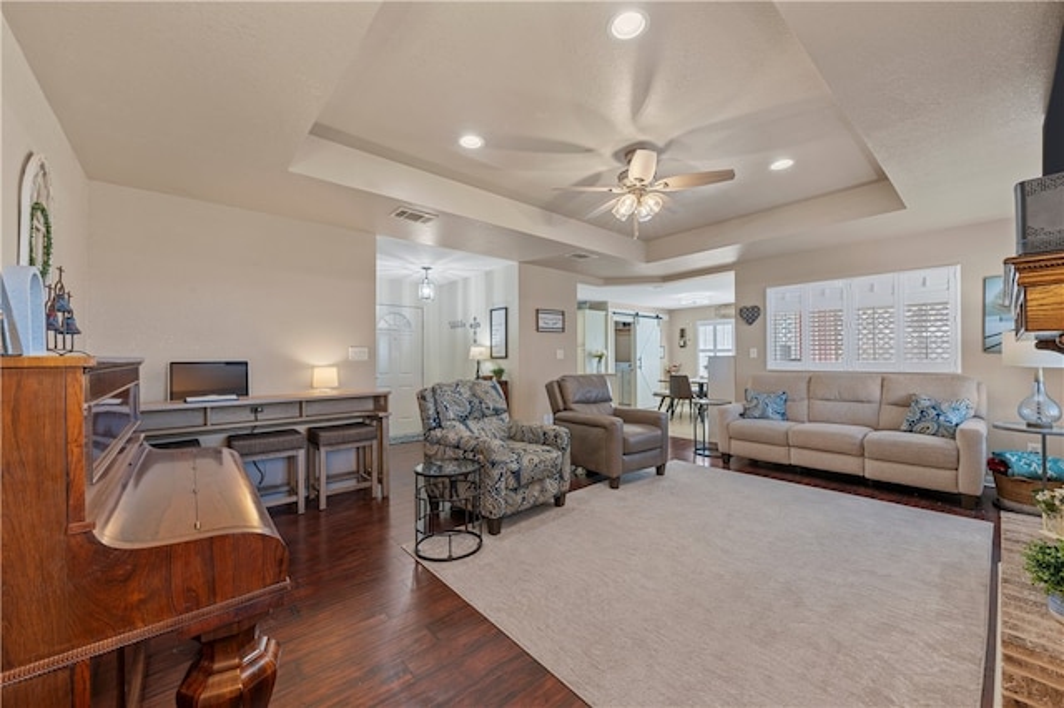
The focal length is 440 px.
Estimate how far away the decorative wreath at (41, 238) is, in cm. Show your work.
Edge pixels: (41, 201), (41, 276)
True size: about 32.4 cm
Apparent size = 276 - 201 = 75 px
Depth = focal length * true size / apparent size = 440 * 32.4 / 75 = 190.1 cm
